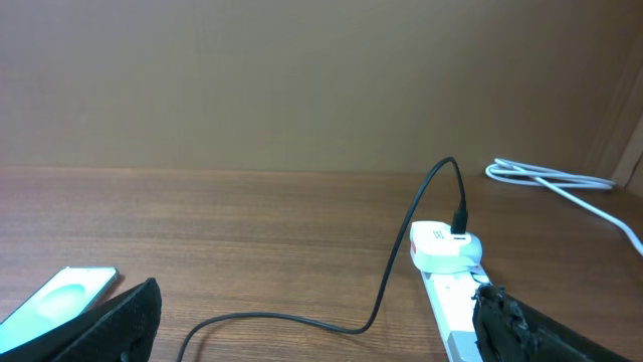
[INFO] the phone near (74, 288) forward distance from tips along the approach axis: 18.9 cm
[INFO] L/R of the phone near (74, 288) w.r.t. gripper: left
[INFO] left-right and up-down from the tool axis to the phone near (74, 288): left: 25.9 cm; down: 17.4 cm
